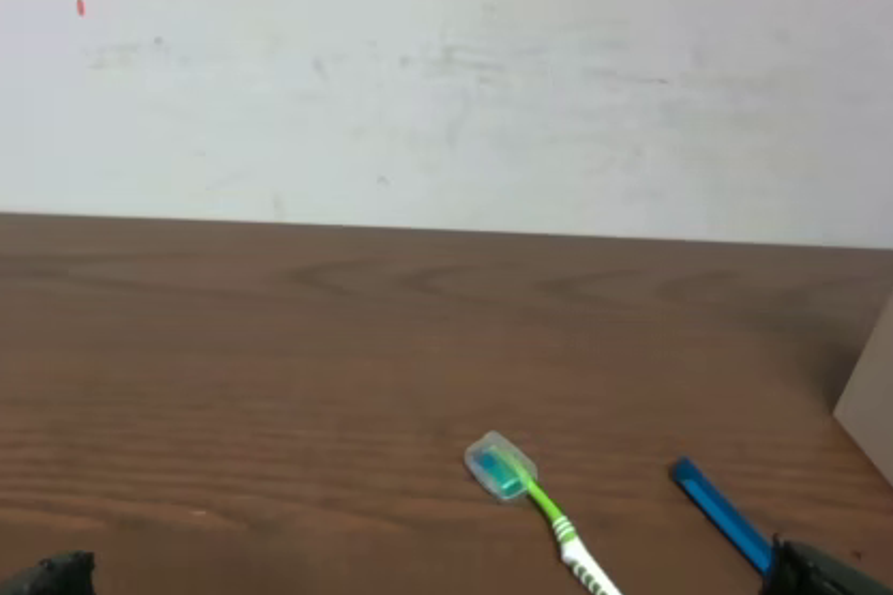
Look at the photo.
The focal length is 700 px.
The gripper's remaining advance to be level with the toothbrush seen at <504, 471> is 8.3 in.
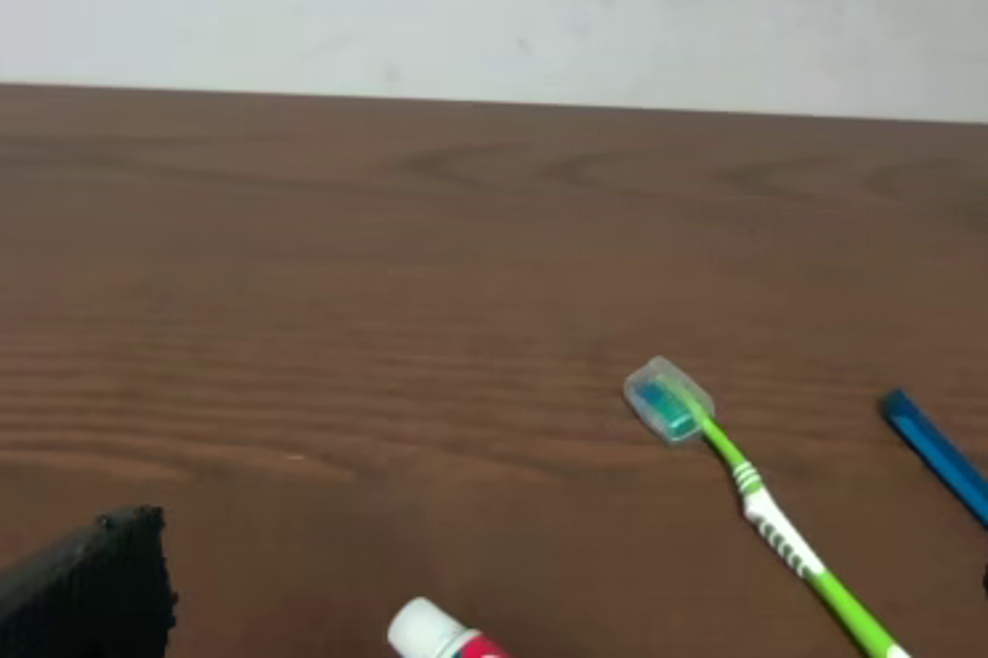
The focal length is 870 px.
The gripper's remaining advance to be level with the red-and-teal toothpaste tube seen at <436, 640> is 3.8 in.
